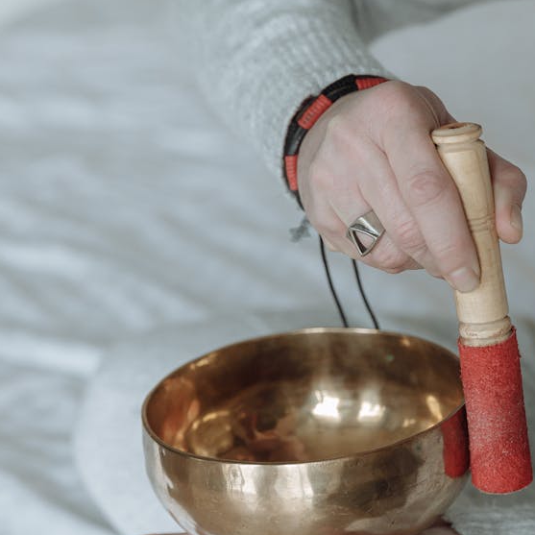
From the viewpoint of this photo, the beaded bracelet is 87 cm away.
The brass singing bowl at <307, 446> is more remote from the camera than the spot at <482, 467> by 14 cm.
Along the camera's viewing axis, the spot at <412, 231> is 77 cm out.
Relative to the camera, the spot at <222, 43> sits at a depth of 99 cm.
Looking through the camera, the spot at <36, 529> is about 104 cm away.
